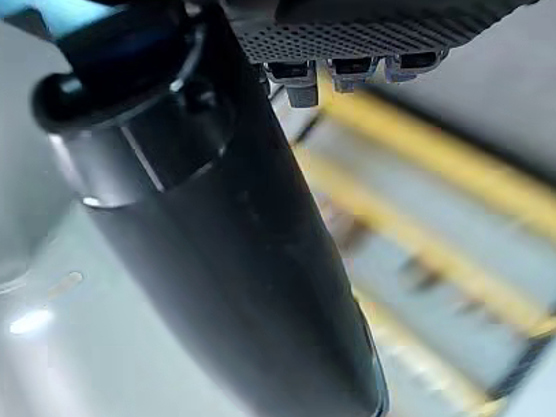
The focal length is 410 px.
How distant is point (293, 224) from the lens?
0.061 metres

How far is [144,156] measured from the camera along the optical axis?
1.94 inches

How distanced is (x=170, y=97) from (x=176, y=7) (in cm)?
1.2

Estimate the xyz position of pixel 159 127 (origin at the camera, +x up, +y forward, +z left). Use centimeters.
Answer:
(0.9, 4.8, 1.4)

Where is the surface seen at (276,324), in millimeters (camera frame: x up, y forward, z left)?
(-18, 64, 0)

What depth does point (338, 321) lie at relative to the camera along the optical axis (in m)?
0.070

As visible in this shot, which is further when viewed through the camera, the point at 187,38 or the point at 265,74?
the point at 265,74

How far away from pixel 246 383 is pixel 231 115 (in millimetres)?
45

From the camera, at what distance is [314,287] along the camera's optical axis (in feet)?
0.215

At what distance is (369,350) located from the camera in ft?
0.260

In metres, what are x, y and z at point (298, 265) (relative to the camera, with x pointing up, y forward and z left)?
(-0.009, 0.063, -0.003)

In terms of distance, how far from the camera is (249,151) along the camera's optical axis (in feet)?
0.179

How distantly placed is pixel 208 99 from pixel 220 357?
1.61 inches

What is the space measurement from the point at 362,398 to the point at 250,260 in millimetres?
40

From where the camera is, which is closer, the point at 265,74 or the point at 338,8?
the point at 338,8

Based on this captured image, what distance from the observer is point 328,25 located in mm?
64

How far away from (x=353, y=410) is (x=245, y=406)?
20 mm

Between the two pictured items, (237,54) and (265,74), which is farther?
(265,74)

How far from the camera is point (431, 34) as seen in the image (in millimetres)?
67

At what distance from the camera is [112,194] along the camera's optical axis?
2.05 inches

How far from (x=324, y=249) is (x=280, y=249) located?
0.033 ft
